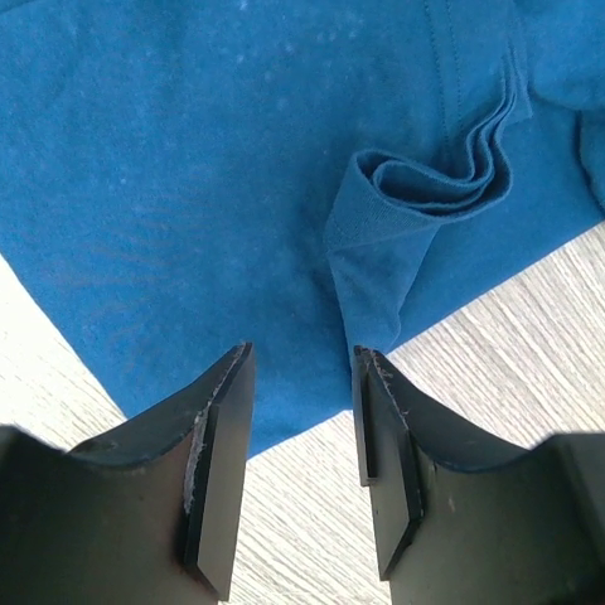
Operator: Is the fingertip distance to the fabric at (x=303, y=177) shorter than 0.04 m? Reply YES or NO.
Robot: NO
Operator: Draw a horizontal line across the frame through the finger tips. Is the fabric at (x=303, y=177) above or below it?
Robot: above
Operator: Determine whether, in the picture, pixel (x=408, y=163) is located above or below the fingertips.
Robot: above
